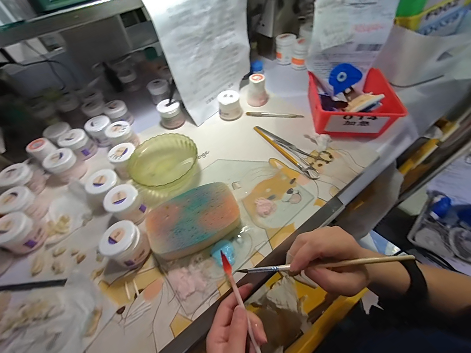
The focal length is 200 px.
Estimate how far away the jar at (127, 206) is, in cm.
32.9
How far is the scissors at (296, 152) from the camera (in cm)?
41.6
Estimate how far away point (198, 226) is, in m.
0.295
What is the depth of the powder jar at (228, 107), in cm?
47.4
